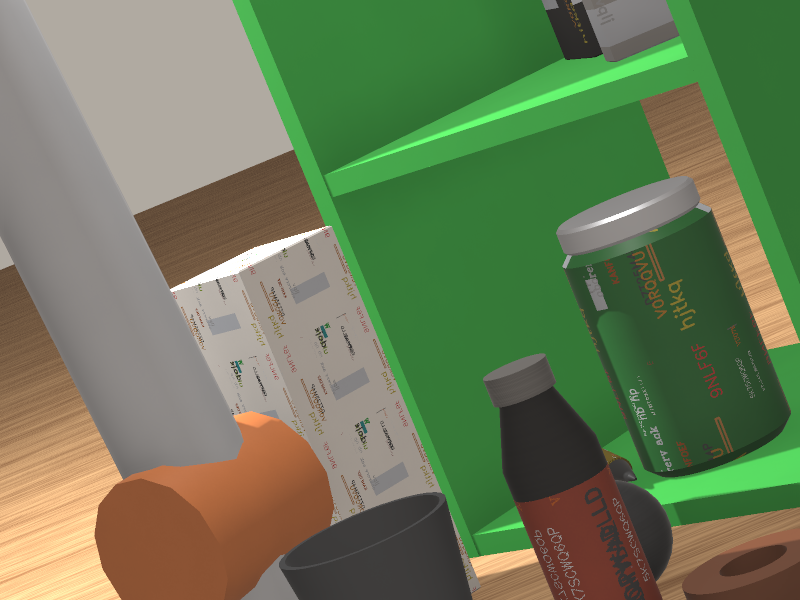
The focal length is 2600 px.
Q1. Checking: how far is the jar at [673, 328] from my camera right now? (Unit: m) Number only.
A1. 1.36

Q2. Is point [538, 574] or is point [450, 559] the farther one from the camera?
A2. point [538, 574]

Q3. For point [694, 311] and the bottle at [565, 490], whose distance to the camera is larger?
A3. point [694, 311]

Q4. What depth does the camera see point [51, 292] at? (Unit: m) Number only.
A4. 1.27

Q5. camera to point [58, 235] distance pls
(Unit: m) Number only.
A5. 1.26

